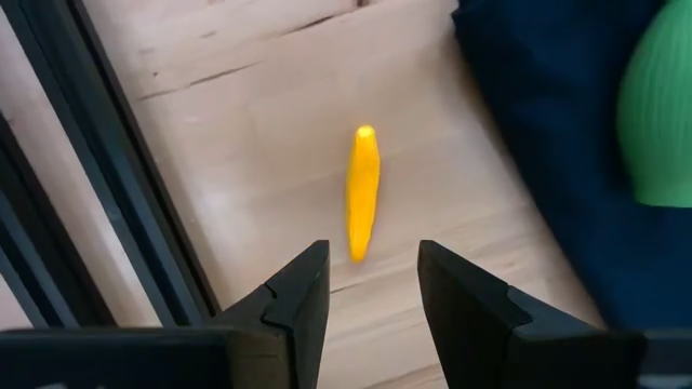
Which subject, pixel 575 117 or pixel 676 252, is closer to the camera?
pixel 575 117

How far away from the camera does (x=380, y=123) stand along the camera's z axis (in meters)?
0.168

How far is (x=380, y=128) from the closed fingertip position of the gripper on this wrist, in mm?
79

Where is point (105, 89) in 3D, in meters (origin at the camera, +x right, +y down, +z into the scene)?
(-0.103, -0.046, 0.147)

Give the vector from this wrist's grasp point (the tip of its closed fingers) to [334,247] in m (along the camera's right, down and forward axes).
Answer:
(-0.017, 0.007, 0.072)

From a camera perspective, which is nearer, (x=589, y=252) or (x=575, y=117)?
(x=575, y=117)

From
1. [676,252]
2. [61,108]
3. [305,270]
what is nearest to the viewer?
[305,270]

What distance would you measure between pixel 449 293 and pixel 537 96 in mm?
116

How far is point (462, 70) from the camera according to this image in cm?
16.5

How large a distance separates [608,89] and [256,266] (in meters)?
0.183

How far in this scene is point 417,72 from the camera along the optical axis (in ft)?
0.537

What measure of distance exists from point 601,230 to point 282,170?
0.531ft

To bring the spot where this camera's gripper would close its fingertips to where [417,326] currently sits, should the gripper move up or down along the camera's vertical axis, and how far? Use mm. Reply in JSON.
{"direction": "down", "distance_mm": 53}

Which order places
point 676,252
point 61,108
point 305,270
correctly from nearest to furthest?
1. point 305,270
2. point 61,108
3. point 676,252

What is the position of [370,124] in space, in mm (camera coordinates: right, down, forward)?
(11, -35, 168)

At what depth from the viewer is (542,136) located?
0.162 metres

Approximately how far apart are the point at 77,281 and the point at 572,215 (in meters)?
0.247

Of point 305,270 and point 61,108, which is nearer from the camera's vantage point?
point 305,270

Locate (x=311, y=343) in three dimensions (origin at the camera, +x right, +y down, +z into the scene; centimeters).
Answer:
(-0.8, 3.2, 7.8)

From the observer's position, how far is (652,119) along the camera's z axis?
0.141 metres

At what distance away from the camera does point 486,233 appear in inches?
7.26

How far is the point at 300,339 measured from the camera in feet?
0.213

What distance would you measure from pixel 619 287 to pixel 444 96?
136 millimetres

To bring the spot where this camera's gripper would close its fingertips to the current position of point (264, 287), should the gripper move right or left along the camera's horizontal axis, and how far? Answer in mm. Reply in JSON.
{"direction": "left", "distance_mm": 27}

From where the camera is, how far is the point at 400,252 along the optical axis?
184 mm

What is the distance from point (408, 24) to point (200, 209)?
0.132 metres

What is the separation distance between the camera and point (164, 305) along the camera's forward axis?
0.534 feet
